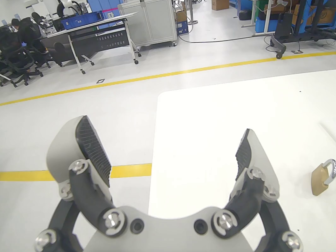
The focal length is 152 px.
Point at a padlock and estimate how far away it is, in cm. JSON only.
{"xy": [322, 180], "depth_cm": 22.1}
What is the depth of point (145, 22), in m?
2.869
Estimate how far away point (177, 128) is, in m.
0.390
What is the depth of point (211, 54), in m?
2.541
